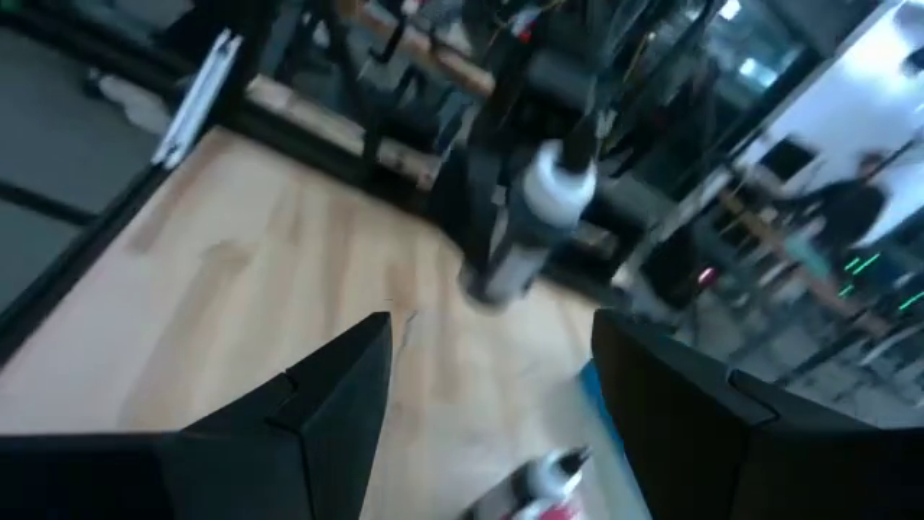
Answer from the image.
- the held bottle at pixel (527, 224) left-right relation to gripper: right
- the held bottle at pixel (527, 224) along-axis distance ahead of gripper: 97 mm
